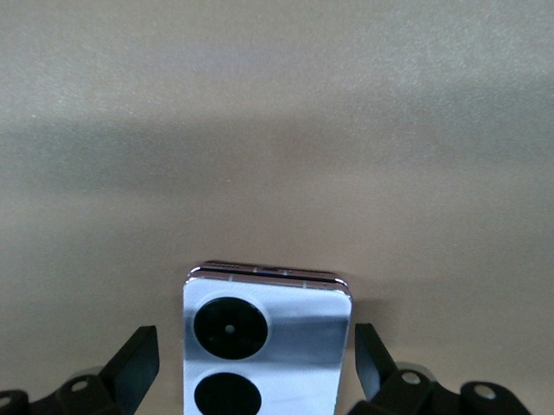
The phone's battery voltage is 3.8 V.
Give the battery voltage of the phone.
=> 3.8 V
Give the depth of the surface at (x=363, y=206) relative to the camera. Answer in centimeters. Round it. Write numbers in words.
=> fourteen centimetres
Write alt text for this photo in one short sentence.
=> A shiny silver phone lies on a plain greyish-beige surface between two black gripper fingers.
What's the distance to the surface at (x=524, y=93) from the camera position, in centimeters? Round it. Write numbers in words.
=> thirteen centimetres
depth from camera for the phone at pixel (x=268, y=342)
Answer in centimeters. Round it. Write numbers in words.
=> fourteen centimetres
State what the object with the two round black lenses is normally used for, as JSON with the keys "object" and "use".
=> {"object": "phone", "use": "making calls, sending messages and taking pictures"}
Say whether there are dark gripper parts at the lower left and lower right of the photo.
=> Yes, there are.
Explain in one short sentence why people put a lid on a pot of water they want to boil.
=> A lid traps heat and steam, so the water boils sooner.
